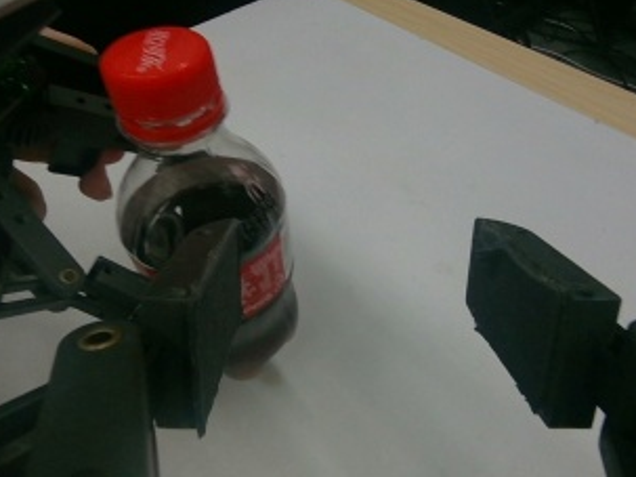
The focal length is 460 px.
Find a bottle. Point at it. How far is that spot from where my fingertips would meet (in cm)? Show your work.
Where the fingertips would meet: pixel (349, 259), depth ≈ 11.2 cm
Bottle: pixel (202, 177), depth ≈ 14.1 cm
Ahead = object depth − fingertip depth = 14.1 − 11.2 = 2.9 cm
Right of the fingertips ≈ -4.3 cm
Down from the fingertips ≈ -2.3 cm
Distance = √(ahead² + right² + down²) = √(2.9² + (-4.3)² + (-2.3)²) = 5.7 cm
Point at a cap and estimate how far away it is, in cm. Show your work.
Pixel: (156, 64)
Edges: (145, 31), (182, 140)
Span in pixels = √((182 − 145)² + (140 − 31)²) = 115 px
Real span ≈ 3.1 cm
Depth = focal length × real span ÷ span in pixels = 460 × 3.1 ÷ 115 = 12.4 cm
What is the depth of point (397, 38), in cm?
48.6
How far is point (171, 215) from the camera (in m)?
0.143
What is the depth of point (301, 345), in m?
0.271
